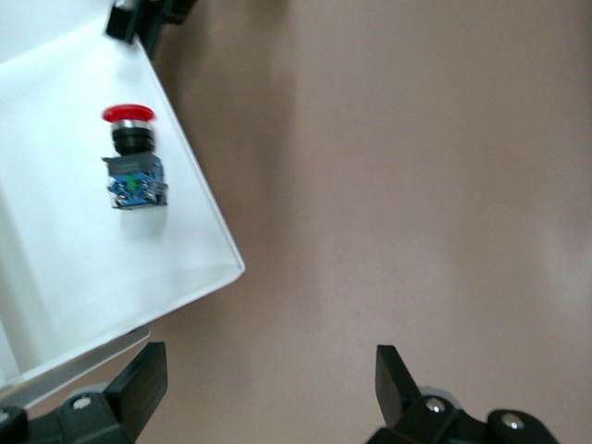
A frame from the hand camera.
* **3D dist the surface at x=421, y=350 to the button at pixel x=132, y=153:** 14.6 inches
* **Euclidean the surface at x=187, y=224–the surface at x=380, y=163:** 9.9 inches
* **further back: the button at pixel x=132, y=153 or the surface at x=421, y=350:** The surface at x=421, y=350
